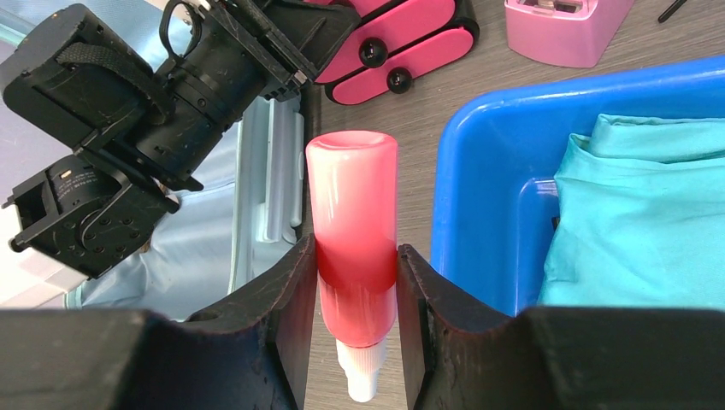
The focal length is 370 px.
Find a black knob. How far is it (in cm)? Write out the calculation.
Pixel: (374, 50)
Opposite edges: (373, 38), (373, 67)
Size in the image = 67 - 38 = 29 px
Real size ~ 2.9 cm
Depth = focal length * real size / size in the image = 370 * 2.9 / 29 = 37.0 cm
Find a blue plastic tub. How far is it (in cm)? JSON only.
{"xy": [507, 131], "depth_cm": 29.0}
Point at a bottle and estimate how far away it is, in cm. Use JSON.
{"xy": [350, 155], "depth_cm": 11.6}
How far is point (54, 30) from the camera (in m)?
0.202
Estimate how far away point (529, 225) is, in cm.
35.5
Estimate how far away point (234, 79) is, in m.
0.264
